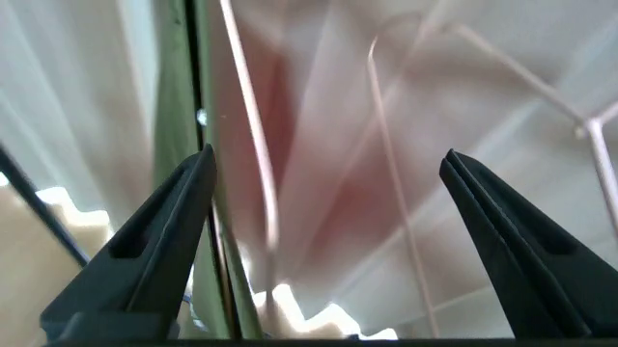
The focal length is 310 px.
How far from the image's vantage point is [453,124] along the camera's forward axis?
38.0 cm

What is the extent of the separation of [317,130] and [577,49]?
0.289 meters

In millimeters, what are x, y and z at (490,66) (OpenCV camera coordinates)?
(184, -110, 316)

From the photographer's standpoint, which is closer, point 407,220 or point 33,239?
point 407,220

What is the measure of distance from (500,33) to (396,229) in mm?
382

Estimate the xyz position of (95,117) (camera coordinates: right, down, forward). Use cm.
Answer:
(-39.9, -10.9, 57.9)

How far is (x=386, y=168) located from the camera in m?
0.467

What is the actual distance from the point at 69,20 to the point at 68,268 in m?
0.806

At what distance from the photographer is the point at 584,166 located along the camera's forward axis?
1.236ft

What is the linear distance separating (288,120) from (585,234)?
469mm

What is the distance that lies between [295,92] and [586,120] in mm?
325

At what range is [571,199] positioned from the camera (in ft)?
1.382

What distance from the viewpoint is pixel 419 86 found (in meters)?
0.349

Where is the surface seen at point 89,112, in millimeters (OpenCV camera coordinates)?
(-405, -117, 572)

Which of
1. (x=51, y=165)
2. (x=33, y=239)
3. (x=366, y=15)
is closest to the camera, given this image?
(x=366, y=15)

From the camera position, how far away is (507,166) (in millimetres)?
409

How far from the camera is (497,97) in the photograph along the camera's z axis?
1.117ft

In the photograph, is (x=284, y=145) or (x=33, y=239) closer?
(x=284, y=145)

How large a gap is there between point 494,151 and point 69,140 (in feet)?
2.517

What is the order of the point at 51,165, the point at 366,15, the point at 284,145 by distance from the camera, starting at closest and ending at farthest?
1. the point at 366,15
2. the point at 284,145
3. the point at 51,165

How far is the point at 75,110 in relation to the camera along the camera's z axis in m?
0.569

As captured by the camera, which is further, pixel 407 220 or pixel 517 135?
pixel 407 220

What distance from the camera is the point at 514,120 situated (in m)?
0.359
